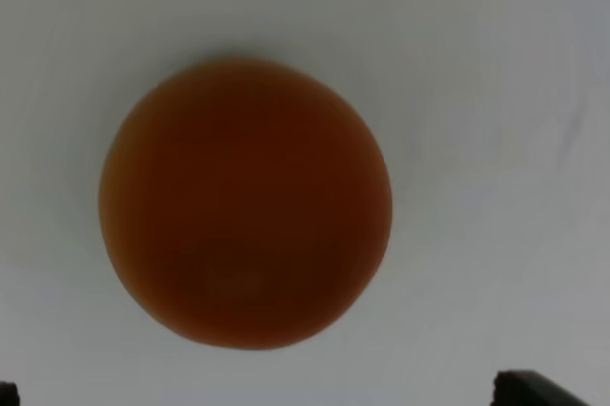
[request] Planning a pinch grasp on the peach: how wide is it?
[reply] It measures about 64 mm.
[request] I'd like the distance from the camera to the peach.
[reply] Somewhere near 140 mm.
